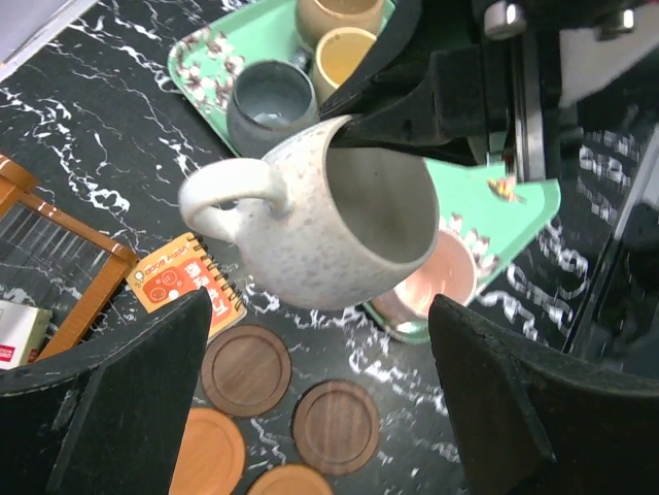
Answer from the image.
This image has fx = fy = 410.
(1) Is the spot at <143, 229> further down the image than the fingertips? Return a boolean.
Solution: False
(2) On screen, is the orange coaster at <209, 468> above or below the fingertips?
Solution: Below
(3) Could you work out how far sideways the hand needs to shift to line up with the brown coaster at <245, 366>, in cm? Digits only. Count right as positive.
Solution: -7.5
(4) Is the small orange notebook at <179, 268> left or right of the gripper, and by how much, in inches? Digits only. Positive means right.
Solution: -5.7
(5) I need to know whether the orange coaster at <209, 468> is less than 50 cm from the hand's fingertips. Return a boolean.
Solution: True
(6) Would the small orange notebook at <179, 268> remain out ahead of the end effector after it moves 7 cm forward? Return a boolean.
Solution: True
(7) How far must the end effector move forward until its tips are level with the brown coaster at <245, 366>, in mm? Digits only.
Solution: 88
